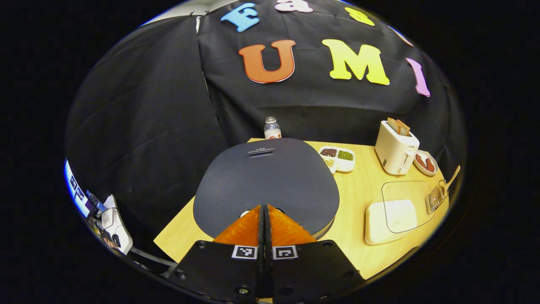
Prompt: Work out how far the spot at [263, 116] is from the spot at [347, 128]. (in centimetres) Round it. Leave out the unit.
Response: 48

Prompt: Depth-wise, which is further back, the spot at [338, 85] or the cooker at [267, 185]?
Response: spot at [338, 85]

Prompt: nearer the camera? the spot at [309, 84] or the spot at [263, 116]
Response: spot at [309, 84]

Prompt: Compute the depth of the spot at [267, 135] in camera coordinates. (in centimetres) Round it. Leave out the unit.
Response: 51

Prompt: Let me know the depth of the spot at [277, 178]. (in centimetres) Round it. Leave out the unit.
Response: 20

